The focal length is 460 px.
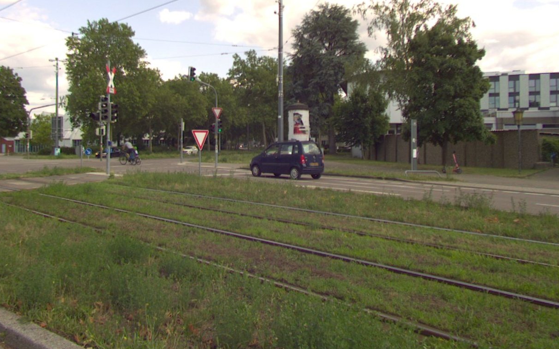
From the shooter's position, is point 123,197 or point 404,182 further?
point 404,182

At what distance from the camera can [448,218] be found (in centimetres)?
936

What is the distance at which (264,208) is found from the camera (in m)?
11.0

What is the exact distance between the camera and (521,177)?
924 inches

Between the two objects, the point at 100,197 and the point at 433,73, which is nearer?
the point at 100,197

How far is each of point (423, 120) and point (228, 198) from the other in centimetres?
1752

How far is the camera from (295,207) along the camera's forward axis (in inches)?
439

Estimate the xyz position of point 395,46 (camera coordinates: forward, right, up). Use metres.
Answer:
(33.70, 8.35, 9.07)

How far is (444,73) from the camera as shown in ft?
93.8

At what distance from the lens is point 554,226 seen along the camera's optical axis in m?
8.35

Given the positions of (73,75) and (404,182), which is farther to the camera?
(73,75)

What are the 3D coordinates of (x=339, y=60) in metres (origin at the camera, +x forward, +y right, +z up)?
(51.95, 6.69, 12.50)

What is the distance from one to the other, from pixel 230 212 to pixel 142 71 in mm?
53845

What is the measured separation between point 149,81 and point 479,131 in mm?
44950

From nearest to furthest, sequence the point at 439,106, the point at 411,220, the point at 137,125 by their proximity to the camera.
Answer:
1. the point at 411,220
2. the point at 439,106
3. the point at 137,125

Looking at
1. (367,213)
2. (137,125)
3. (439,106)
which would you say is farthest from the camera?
(137,125)

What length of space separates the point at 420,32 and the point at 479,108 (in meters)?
6.88

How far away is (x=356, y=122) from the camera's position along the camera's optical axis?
134ft

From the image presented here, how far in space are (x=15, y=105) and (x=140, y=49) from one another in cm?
2093

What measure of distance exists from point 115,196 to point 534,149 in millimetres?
24870

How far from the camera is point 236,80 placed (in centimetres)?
5582

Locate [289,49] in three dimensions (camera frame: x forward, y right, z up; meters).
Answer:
(54.07, 1.21, 14.48)

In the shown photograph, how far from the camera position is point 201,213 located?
9.95 meters
